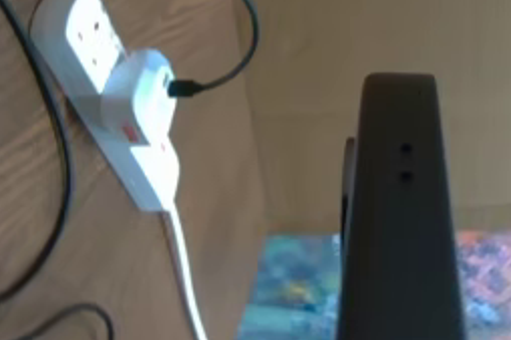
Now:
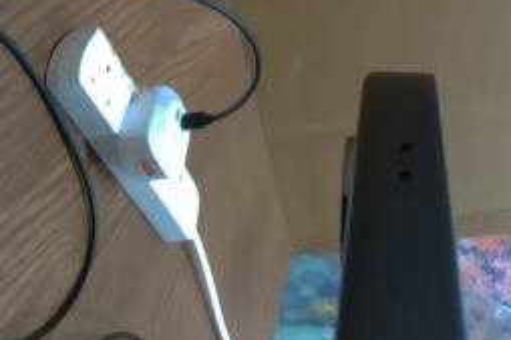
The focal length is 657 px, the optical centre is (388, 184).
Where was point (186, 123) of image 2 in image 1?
[173, 90]
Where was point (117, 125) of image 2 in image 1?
[101, 86]
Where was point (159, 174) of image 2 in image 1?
[141, 140]
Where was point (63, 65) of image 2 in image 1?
[49, 17]
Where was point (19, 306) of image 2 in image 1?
out of view
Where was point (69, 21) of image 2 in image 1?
out of view
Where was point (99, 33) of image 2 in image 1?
out of view
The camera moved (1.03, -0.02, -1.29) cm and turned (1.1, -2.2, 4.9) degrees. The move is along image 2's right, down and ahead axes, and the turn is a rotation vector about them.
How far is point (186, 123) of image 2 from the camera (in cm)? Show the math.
Match in image 1: (173, 90)
Lens distortion: small
With the camera's turn undone = (173, 90) rotated by (-1.1, 2.2, -4.9) degrees = (194, 121)
Parallax in x = 194 - 186 = 8 px, too small to triangulate
Depth ≈ 50.0 cm
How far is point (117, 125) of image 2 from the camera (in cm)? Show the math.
Match in image 1: (101, 86)
Lens distortion: small
With the camera's turn undone = (101, 86) rotated by (-1.1, 2.2, -4.9) degrees = (125, 124)
Parallax in x = 125 - 117 = 8 px, too small to triangulate
Depth ≈ 46.7 cm
